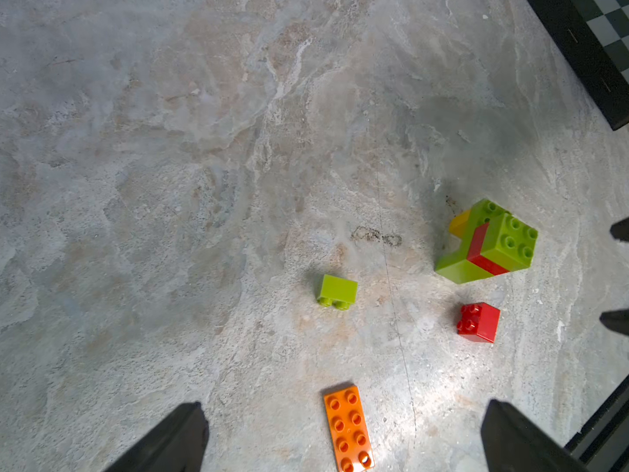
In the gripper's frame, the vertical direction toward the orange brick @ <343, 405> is down.
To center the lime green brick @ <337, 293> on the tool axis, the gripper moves 0.004 m left and 0.061 m down.
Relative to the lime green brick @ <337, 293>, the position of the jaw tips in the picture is lower.
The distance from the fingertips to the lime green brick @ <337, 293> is 0.165 m.
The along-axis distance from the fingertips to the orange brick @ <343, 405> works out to 0.112 m.
